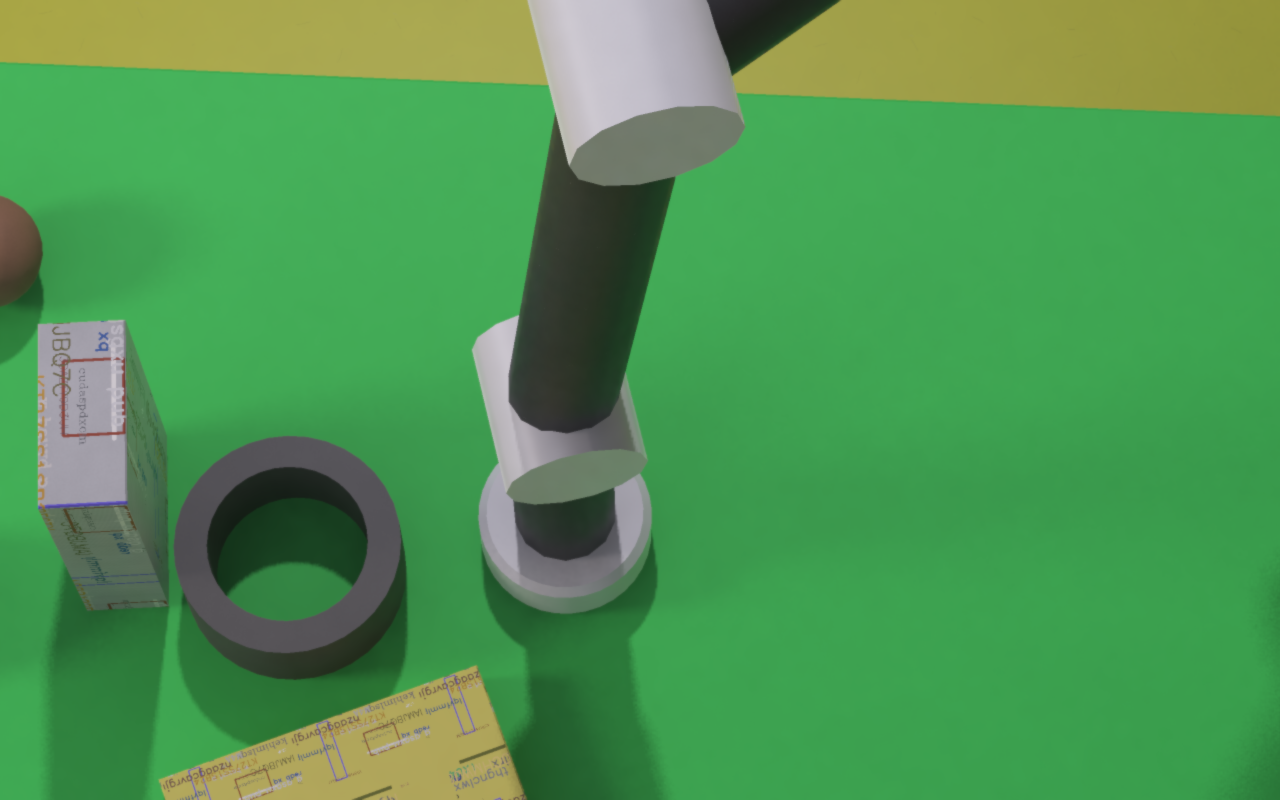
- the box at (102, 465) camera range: 167 cm
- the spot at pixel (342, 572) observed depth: 183 cm
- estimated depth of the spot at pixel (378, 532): 178 cm
